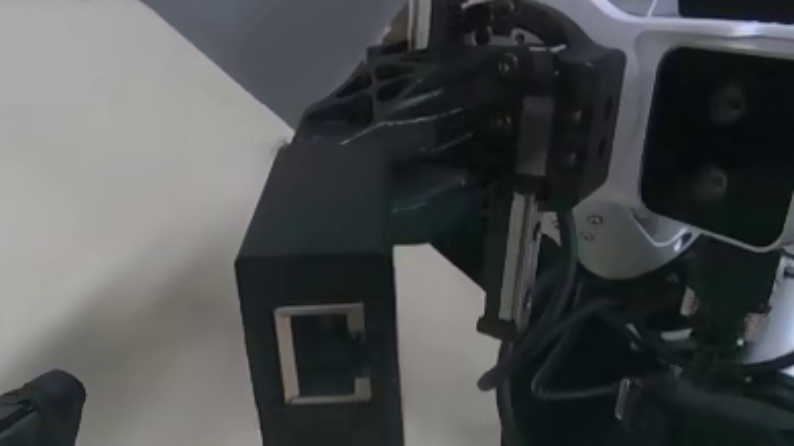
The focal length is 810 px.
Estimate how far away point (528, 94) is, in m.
0.168
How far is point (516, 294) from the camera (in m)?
0.202
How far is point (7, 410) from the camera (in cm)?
8.5
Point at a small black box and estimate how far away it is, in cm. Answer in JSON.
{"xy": [316, 271], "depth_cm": 10.0}
